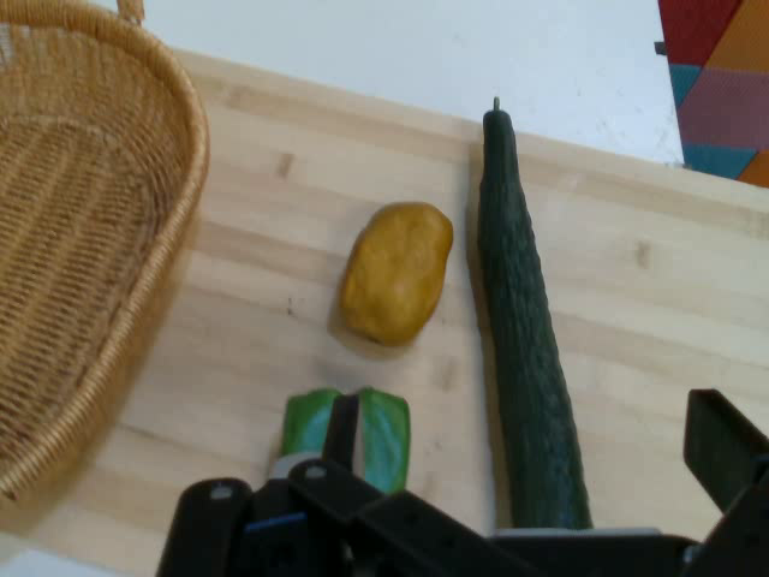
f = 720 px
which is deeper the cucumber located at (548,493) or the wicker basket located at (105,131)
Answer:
The wicker basket.
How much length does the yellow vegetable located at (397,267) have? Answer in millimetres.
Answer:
~85 millimetres.
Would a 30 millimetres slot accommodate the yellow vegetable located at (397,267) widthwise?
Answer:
No.
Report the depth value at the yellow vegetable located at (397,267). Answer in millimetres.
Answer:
~406 millimetres.
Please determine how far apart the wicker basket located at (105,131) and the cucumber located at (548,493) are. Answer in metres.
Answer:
~0.365 metres.
